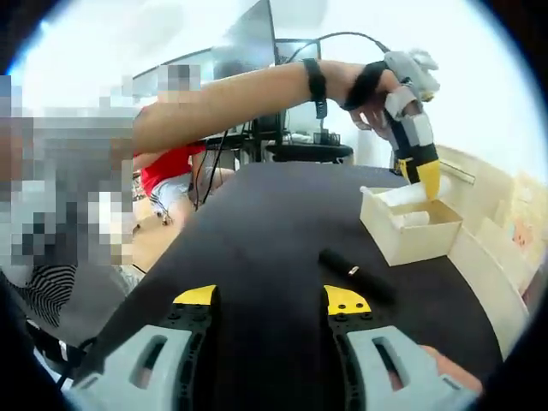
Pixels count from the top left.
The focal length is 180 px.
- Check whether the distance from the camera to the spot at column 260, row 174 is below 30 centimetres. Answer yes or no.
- No.
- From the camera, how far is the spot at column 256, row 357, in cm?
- 9.7 centimetres.
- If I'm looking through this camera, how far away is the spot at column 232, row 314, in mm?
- 134 millimetres.
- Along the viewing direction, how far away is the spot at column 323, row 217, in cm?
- 29.3 centimetres.
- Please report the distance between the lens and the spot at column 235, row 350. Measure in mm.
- 102 millimetres.
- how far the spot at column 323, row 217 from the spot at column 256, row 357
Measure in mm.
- 236 millimetres.
